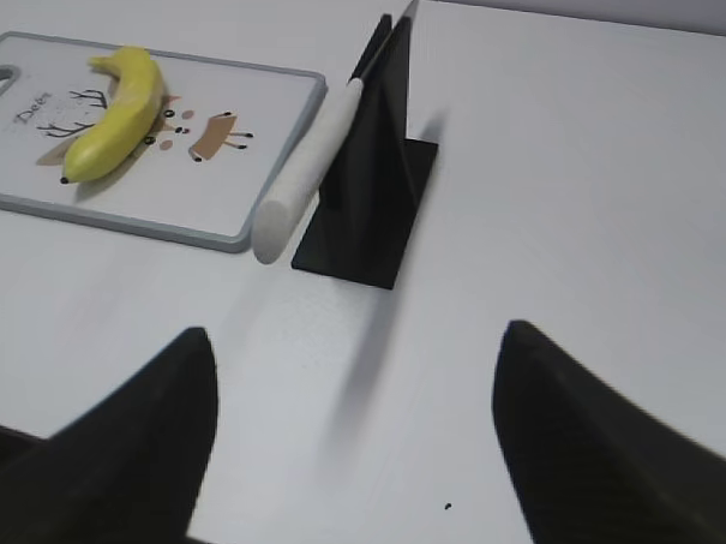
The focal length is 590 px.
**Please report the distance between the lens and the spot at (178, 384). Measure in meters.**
0.098

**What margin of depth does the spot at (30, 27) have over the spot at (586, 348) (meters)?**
0.250

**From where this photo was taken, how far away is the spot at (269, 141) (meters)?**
0.506

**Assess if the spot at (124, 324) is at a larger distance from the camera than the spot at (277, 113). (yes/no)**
no

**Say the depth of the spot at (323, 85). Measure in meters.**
0.552

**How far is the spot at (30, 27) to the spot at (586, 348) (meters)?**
0.645

